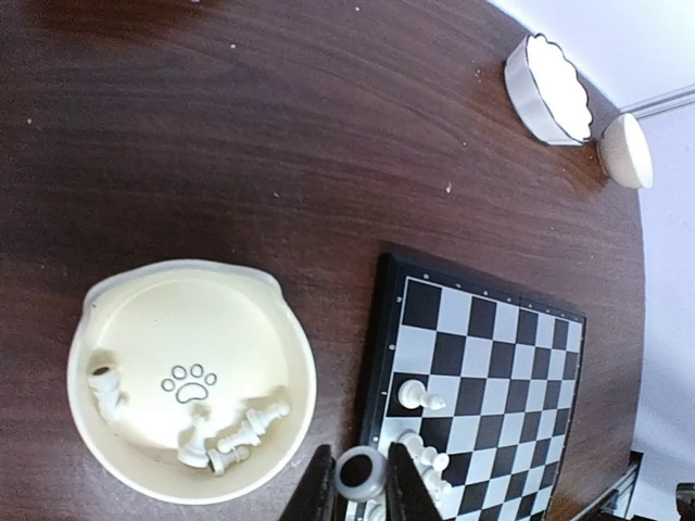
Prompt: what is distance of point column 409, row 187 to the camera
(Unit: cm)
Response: About 27.2 cm from the camera.

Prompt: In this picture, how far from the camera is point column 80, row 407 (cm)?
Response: Its depth is about 13.0 cm.

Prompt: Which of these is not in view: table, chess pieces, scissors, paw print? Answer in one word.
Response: Scissors

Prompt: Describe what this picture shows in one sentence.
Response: A gripper holds a white piece over the edge of a black and white chessboard on a dark wooden table, beside a cream dish with a paw print and several white chess pieces in it, with two small white bowls farther back.

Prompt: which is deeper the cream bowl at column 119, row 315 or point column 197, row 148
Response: It's point column 197, row 148.

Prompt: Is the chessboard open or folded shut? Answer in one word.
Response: Open

